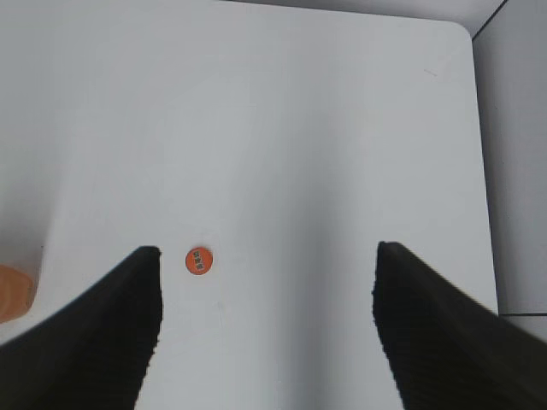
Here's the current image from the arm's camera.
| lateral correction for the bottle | left |
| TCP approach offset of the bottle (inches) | 9.6 |
